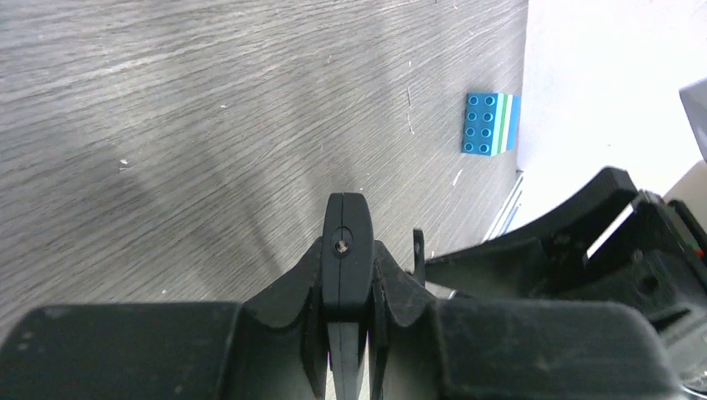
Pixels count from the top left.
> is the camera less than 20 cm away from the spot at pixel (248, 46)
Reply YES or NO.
YES
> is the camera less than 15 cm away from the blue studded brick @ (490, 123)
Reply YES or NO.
NO
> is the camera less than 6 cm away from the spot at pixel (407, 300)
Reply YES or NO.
NO
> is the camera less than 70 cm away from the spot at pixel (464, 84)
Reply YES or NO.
YES
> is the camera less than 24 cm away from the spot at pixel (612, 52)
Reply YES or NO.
NO
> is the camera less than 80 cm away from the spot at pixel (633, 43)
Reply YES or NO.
YES
